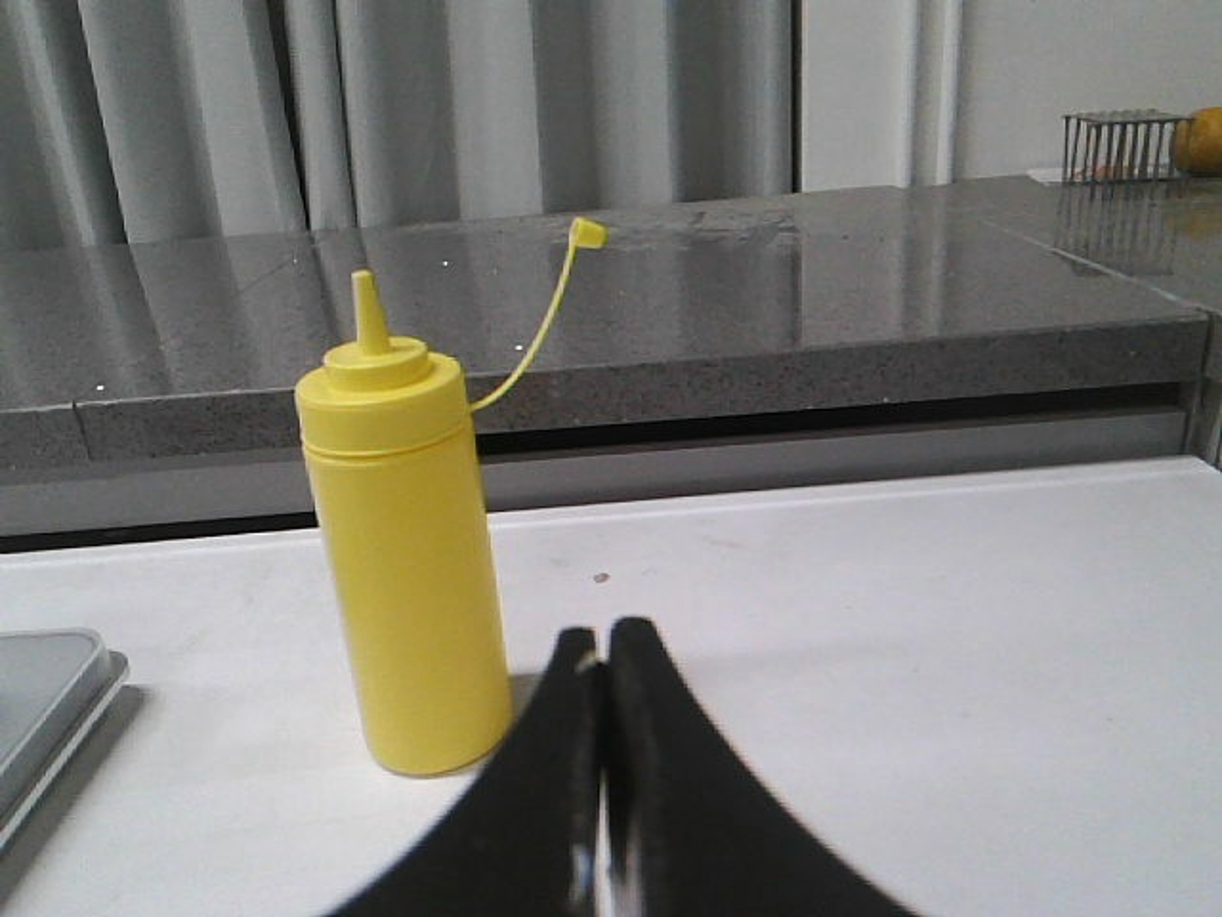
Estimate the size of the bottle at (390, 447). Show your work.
Physical span ≈ 20.1 cm
Opposite edges: (363, 271), (440, 773)
Span in pixels = √((440 - 363)² + (773 - 271)²) = 508 px
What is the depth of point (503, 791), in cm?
7.7
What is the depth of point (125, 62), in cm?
110.1
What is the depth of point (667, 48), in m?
1.09
